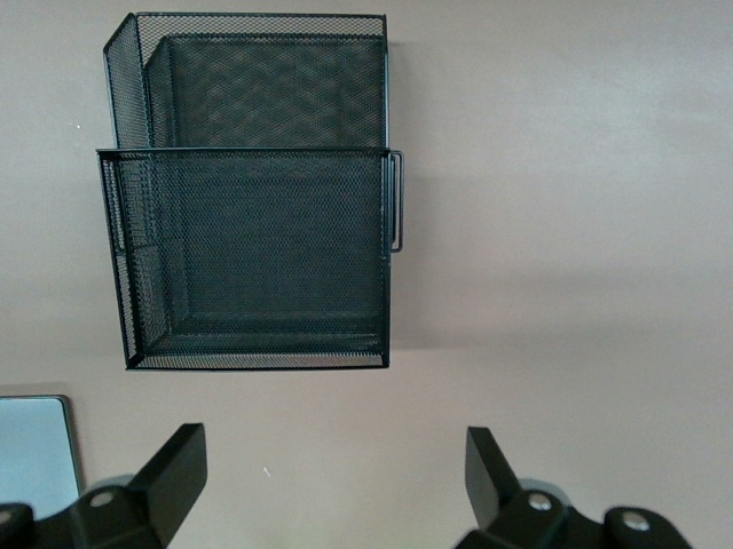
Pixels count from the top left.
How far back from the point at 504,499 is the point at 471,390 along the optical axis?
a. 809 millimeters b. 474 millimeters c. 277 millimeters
b
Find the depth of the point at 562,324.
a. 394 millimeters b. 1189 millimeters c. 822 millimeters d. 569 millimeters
d
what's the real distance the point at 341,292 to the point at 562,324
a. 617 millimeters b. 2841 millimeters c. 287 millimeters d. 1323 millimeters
c
